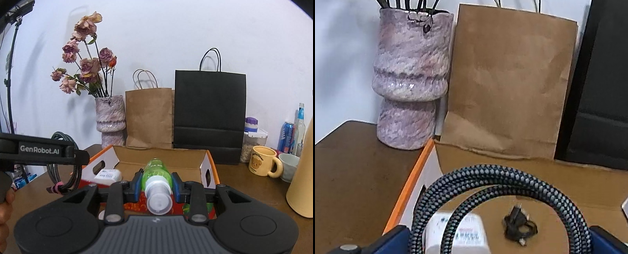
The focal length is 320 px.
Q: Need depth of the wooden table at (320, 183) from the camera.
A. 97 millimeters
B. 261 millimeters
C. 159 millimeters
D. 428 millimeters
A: D.
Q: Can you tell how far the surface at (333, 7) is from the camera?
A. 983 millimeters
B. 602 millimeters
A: B.
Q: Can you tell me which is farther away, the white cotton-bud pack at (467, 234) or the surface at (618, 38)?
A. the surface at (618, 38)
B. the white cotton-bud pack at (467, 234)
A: A.
